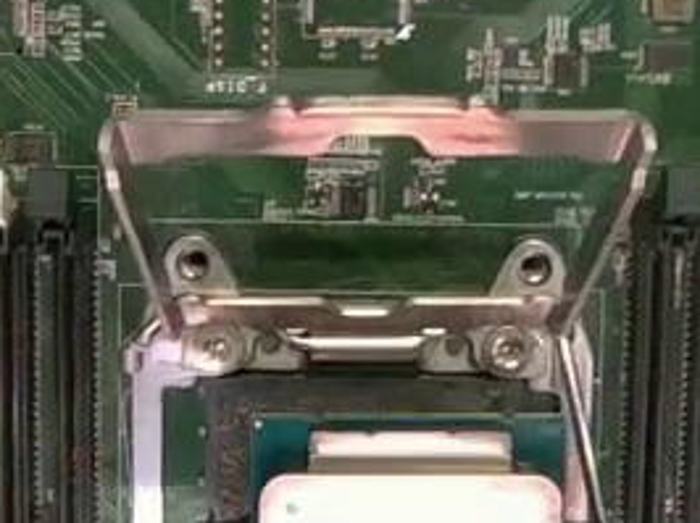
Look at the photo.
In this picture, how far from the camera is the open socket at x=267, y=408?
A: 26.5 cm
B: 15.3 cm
B
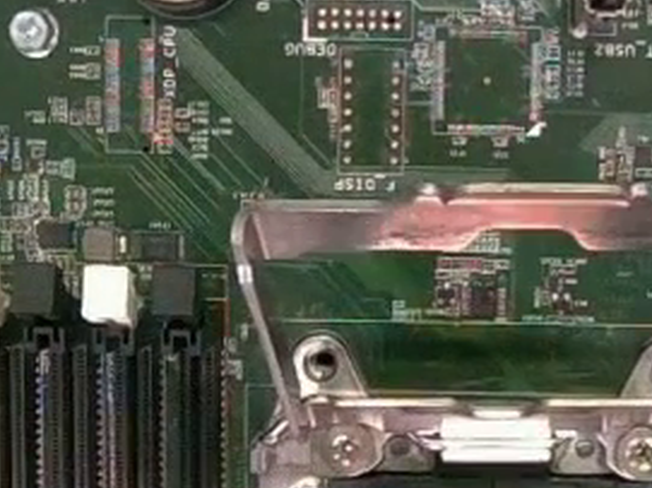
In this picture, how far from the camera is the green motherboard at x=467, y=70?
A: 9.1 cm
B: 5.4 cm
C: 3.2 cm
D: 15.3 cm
D
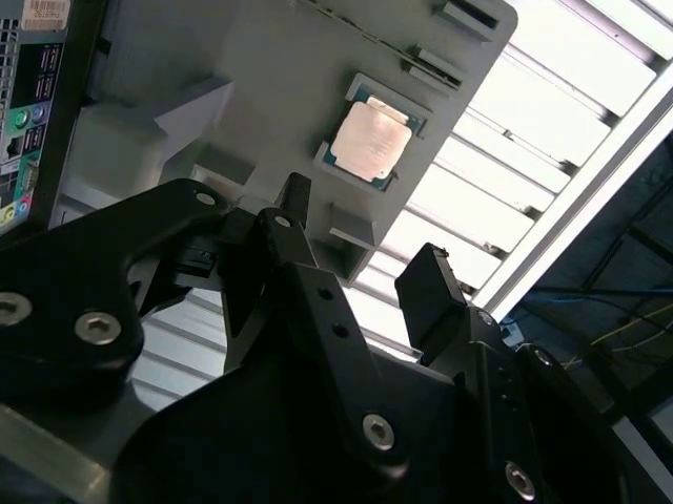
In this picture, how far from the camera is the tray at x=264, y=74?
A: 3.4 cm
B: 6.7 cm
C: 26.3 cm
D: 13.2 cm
C
